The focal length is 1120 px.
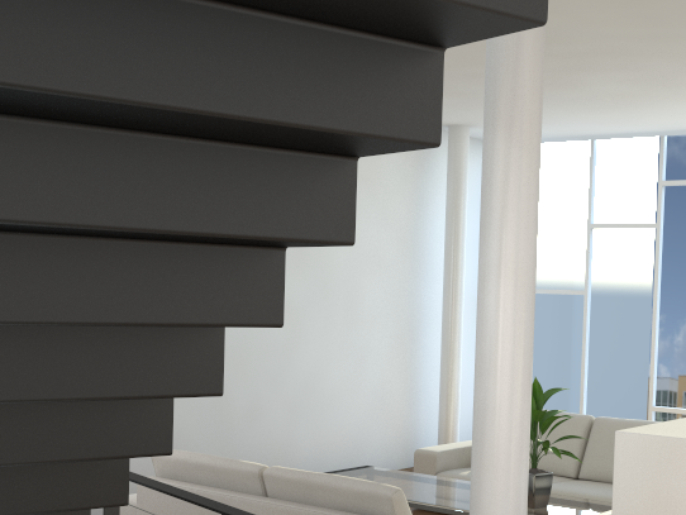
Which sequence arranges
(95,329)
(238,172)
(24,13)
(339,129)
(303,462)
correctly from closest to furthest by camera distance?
(24,13) → (339,129) → (238,172) → (95,329) → (303,462)

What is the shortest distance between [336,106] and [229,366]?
4.77m

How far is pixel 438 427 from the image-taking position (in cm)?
780

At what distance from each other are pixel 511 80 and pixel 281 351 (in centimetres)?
421

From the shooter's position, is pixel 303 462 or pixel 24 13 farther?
pixel 303 462

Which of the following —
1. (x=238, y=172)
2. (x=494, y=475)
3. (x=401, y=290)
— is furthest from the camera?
(x=401, y=290)

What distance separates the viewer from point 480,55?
5.51 metres

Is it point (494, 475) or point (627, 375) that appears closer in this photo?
point (494, 475)

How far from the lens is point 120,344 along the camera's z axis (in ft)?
7.84

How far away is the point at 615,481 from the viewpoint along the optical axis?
3.31m

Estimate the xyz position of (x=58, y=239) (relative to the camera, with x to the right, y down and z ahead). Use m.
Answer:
(-0.51, -0.03, 2.06)

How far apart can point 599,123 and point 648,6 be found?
3.03 m

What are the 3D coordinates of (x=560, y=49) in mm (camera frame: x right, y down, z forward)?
(1024, -974, 5324)

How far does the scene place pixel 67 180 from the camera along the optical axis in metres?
1.82

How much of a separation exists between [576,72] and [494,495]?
3534 millimetres

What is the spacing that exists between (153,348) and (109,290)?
35 centimetres

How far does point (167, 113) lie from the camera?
5.52 ft

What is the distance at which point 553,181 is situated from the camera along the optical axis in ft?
27.8

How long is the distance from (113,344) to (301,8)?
3.18 feet

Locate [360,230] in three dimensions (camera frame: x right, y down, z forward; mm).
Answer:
(114, -171, 7392)

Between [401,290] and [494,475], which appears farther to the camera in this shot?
[401,290]

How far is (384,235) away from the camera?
299 inches

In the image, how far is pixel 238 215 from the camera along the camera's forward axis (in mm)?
1990
